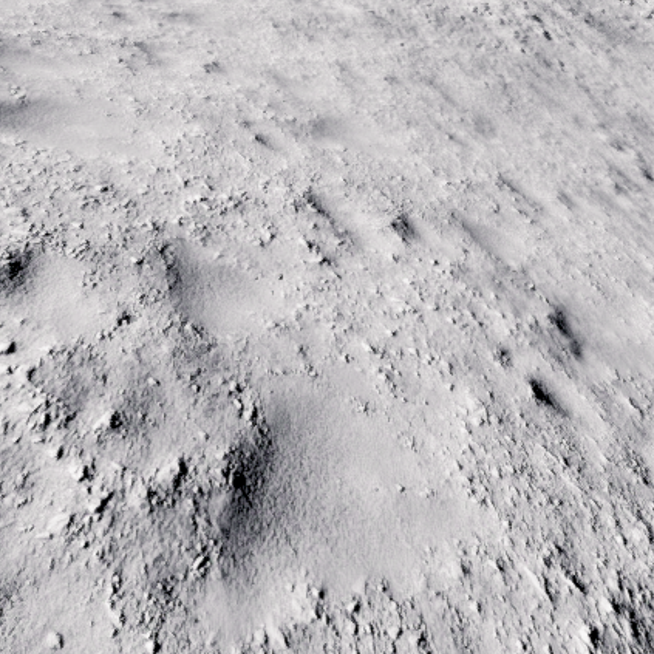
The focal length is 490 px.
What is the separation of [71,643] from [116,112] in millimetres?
5164

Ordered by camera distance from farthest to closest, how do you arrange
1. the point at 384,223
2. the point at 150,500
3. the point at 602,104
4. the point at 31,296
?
the point at 602,104 → the point at 384,223 → the point at 31,296 → the point at 150,500

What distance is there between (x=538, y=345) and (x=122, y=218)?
3913mm

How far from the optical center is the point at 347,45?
10.9 metres

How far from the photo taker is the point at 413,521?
2847mm

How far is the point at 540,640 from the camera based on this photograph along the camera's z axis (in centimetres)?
265

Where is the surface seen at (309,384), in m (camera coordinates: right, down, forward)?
(-0.13, 0.38, 3.31)

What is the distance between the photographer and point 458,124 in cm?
944

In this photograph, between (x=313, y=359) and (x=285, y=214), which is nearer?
(x=313, y=359)

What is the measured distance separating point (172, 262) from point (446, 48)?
1262 centimetres

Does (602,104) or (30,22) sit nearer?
(30,22)

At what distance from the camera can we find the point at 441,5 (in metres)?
16.6

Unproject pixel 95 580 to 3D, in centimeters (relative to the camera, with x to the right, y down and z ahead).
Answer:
(-94, 102, 188)

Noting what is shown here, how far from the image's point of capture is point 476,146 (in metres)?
8.94

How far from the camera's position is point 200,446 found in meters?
2.56

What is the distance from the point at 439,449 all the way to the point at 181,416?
68.2 inches

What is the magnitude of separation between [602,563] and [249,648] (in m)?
2.34

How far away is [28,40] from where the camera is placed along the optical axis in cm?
582

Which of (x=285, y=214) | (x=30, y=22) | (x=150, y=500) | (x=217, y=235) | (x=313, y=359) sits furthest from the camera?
(x=30, y=22)

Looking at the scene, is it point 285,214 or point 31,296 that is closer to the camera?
point 31,296

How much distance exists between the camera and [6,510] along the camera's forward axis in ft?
6.25

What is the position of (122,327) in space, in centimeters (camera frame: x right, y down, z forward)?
(-127, 0, 293)

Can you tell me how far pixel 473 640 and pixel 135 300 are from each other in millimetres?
2680
